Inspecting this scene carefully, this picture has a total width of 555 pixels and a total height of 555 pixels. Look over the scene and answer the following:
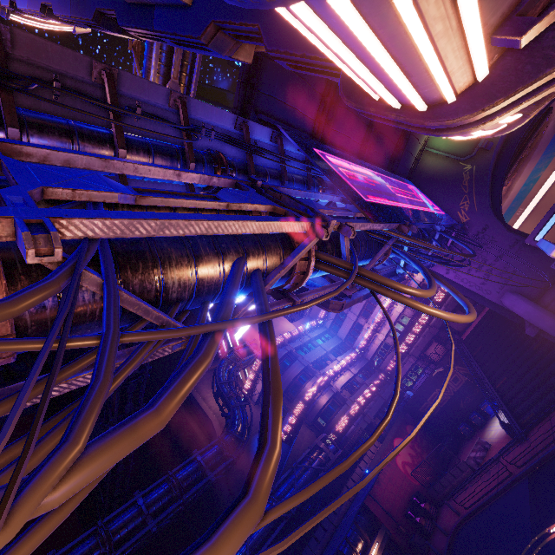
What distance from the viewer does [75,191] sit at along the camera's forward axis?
114 inches

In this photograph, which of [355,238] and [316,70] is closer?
[316,70]

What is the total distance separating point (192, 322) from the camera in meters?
4.59

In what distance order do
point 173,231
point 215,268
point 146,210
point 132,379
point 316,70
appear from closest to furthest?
1. point 316,70
2. point 173,231
3. point 215,268
4. point 146,210
5. point 132,379

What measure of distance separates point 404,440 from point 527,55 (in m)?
3.29

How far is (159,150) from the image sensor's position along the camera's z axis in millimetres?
5961

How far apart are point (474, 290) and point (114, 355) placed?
80.6ft

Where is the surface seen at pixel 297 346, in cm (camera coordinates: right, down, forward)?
(284, 961, 3869)

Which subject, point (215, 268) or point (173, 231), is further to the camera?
point (215, 268)

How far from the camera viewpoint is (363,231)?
336 inches

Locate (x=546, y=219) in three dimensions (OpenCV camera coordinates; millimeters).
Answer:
(15722, -3367, 16203)

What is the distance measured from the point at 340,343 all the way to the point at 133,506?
31.0 m

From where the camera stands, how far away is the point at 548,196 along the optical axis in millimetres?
37500

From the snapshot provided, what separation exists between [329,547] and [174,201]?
76.8 ft

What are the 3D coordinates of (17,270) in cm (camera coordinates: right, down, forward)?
(-234, -7, 250)

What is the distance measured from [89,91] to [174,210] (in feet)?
9.79

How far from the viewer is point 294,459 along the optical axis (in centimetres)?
2875

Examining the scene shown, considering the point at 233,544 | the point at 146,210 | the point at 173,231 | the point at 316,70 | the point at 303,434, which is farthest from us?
the point at 303,434

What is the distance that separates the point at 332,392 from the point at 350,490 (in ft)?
110

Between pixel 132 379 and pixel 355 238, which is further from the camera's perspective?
pixel 132 379

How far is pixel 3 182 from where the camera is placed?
3.34 m

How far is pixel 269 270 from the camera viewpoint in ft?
16.7

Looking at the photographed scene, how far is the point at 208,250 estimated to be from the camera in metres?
4.08
